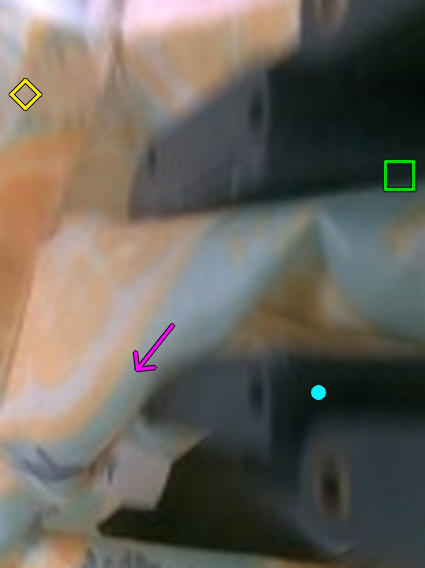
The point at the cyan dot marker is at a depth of 78 millimeters.
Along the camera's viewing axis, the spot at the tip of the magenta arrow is 97 millimeters out.
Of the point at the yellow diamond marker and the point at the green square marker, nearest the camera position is the point at the green square marker.
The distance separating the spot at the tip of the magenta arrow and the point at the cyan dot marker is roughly 26 millimeters.
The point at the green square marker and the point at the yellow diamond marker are 90 millimeters apart.
